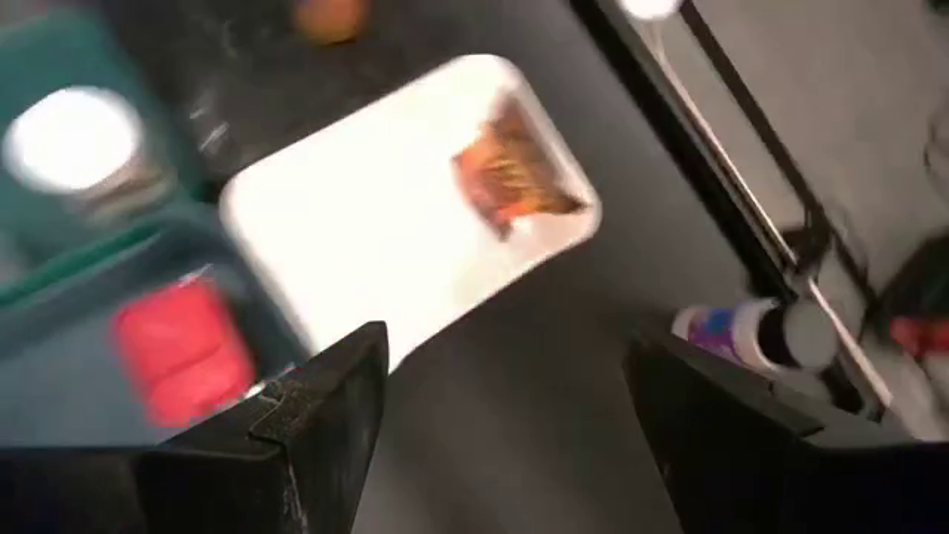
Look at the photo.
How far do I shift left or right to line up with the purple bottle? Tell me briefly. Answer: About 18 centimeters right.
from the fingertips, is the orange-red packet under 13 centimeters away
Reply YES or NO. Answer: NO
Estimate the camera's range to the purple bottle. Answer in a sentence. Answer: Its depth is about 34 centimeters.
